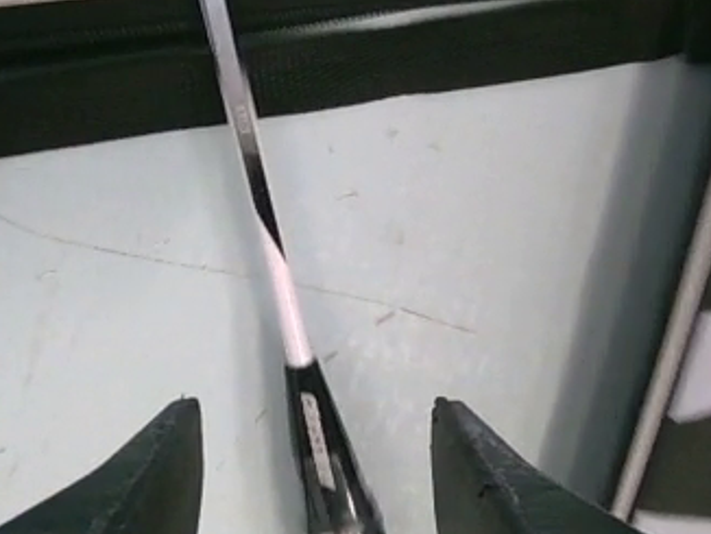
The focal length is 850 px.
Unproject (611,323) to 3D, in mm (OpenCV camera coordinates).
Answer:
(79, 17, 266)

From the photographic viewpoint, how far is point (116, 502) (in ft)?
0.32

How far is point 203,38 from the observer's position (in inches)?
8.40

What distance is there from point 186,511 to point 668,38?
0.634ft

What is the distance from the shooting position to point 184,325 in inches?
9.25

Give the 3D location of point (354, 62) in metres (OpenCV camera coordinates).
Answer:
(-0.001, -0.054, 0.228)

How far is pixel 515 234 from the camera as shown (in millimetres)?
252

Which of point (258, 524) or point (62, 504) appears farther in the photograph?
point (258, 524)

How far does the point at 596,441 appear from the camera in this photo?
0.27 m

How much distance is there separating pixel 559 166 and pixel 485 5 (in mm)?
51

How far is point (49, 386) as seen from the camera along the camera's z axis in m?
0.23

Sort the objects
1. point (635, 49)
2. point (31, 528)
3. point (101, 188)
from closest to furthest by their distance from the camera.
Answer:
point (31, 528) < point (101, 188) < point (635, 49)

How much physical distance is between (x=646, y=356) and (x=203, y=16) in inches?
5.98

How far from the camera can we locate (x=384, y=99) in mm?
235

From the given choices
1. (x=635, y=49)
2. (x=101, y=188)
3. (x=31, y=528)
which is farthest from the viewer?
(x=635, y=49)

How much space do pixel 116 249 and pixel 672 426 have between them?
16.1 cm

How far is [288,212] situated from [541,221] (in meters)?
0.07

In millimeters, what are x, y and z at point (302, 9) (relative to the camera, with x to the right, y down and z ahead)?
(-14, -64, 216)

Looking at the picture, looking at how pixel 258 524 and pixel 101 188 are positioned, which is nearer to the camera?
pixel 101 188

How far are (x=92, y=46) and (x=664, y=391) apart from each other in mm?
176

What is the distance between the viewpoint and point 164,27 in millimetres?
208

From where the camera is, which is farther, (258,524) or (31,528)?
(258,524)

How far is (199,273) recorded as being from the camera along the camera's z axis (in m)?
0.23
